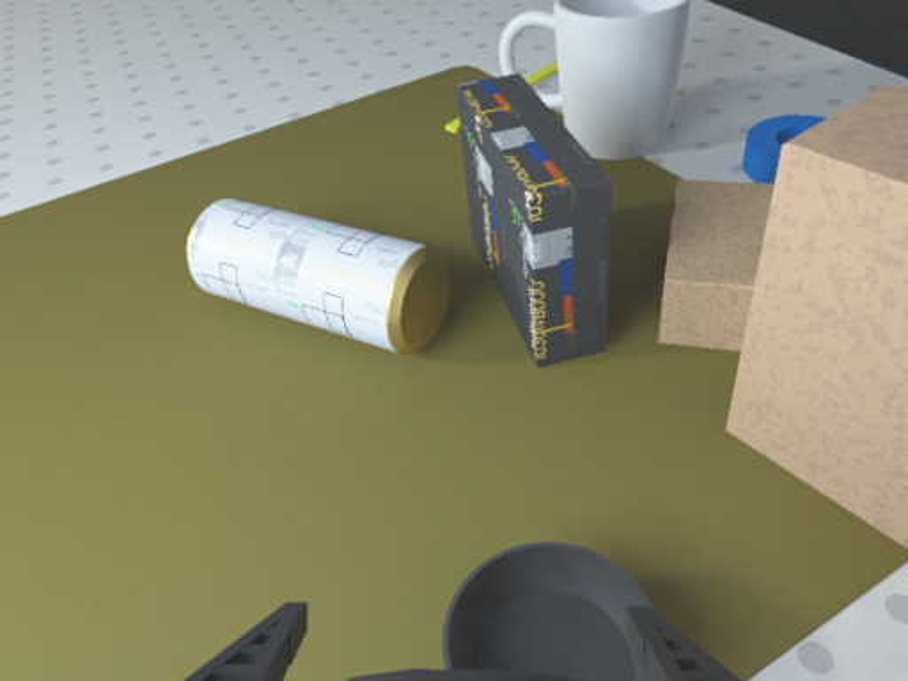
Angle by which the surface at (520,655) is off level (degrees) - 0°
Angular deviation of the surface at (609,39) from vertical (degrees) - 2°
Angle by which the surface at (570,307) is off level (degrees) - 90°
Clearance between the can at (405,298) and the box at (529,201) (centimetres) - 3 cm
